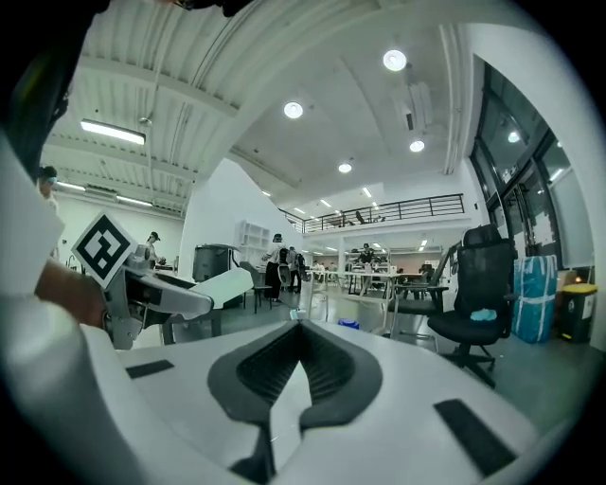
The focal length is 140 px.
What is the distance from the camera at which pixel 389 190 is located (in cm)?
493.2

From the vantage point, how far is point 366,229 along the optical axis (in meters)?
5.090

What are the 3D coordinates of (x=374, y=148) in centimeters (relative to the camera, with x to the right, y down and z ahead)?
(254.9, -358.6, 419.1)

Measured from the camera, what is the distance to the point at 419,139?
3.182 m

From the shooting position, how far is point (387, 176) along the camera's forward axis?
4.700 meters

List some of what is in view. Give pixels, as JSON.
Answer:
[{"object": "container", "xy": [225, 283]}]

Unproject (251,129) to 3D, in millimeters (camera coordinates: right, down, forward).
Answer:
(-1715, -3936, 3764)

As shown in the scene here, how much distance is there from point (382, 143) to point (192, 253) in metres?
6.208

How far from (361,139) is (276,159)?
3.294 metres

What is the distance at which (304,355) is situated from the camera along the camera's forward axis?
95 mm

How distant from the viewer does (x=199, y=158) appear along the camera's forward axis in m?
1.924

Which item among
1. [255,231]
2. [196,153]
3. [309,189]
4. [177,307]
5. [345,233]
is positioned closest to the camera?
[177,307]

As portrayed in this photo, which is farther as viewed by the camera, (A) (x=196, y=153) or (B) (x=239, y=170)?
(B) (x=239, y=170)

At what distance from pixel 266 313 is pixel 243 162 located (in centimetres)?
565.9

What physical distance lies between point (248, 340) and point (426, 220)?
5.710 meters

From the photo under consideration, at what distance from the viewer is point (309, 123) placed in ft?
11.946

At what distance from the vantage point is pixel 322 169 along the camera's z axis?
5561 mm

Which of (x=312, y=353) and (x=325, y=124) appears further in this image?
(x=325, y=124)
